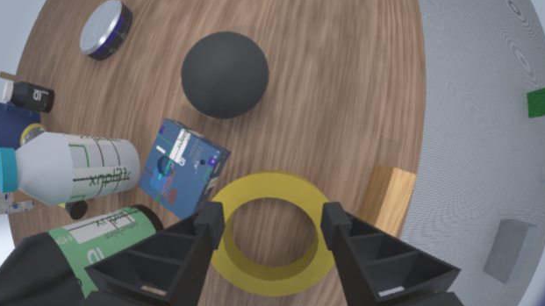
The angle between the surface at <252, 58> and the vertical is 40 deg.
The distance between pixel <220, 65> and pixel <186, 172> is 8.8cm.
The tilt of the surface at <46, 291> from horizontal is 66 deg.
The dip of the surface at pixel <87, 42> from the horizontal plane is 0 deg.
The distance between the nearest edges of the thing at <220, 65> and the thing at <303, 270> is 4.4cm.
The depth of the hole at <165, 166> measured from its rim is 0.7cm.
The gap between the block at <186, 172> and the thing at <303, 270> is 0.9cm.
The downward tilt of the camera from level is 85 deg.
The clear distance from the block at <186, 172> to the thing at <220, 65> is 1.9cm.
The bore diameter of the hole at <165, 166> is 1.7cm.
